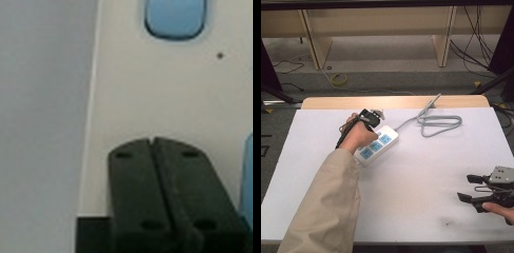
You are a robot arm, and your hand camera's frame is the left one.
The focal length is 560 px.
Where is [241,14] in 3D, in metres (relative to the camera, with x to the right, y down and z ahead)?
(0.022, -0.021, 0.108)

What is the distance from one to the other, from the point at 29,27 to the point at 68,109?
2.4 cm

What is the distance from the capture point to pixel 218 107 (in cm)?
10.8

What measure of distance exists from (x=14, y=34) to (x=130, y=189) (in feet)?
0.26

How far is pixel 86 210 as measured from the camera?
9.3 centimetres

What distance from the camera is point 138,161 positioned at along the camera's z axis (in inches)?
3.76

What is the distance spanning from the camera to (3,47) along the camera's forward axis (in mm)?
146

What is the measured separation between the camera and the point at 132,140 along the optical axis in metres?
0.11

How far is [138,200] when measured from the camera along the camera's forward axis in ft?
0.27

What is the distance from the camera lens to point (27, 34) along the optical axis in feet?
0.48

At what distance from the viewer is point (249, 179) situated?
10.6 cm

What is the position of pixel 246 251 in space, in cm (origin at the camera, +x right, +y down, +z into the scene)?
(1.6, 1.7, 7.6)

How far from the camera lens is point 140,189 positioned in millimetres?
83

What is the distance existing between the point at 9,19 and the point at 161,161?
69 millimetres

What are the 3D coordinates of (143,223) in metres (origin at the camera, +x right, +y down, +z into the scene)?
(0.002, 0.013, 0.077)

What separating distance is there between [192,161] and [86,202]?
0.071 feet
